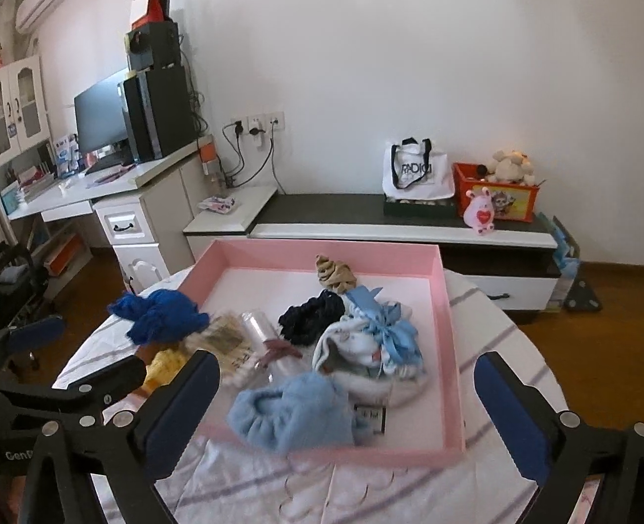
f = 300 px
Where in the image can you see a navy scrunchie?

(312, 317)

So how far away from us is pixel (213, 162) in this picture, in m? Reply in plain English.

Pixel (213, 162) sits about 1.287 meters away.

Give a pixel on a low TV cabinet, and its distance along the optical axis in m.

(398, 226), 1.081 meters

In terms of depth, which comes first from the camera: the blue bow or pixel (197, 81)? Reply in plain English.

The blue bow, it seems.

